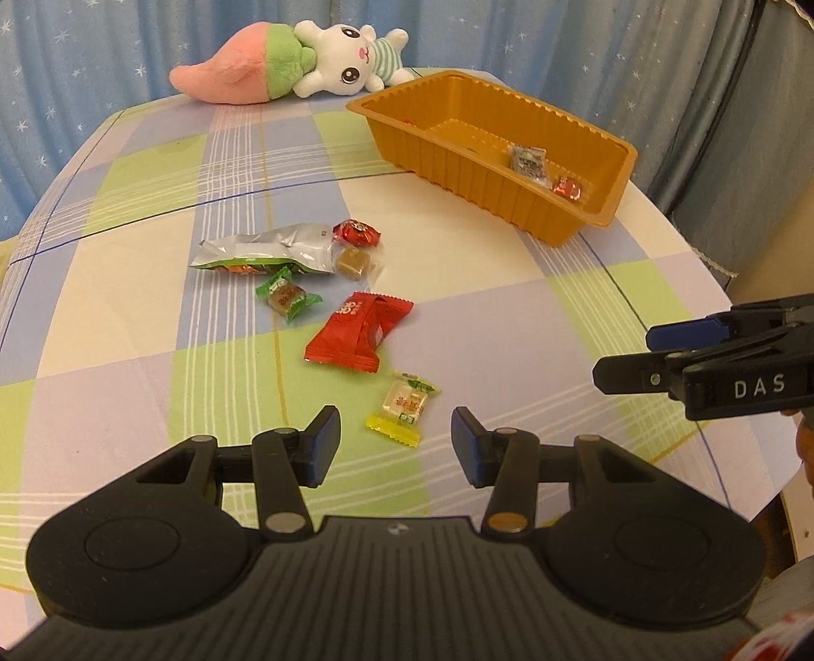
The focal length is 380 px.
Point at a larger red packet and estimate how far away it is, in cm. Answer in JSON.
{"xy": [349, 340], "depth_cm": 22.8}
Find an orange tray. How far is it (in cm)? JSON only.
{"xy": [447, 127], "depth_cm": 45.0}
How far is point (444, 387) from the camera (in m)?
0.239
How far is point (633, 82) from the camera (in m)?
0.854
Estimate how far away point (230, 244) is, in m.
0.270
